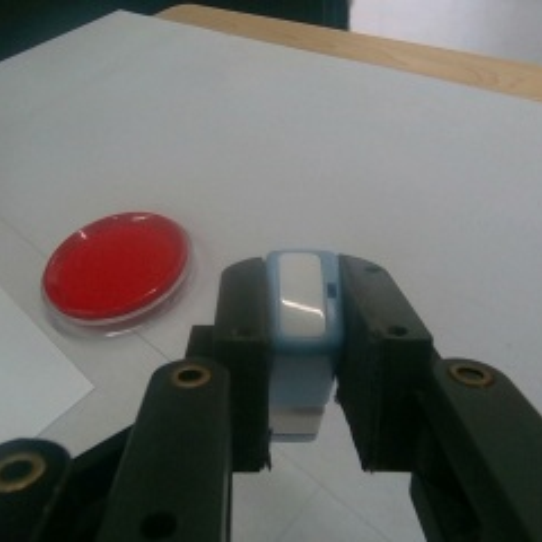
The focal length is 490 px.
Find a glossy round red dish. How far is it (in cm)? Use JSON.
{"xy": [116, 267], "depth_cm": 25.3}
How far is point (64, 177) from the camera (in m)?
0.349
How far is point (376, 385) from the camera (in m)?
0.075
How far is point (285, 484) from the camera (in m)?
0.177
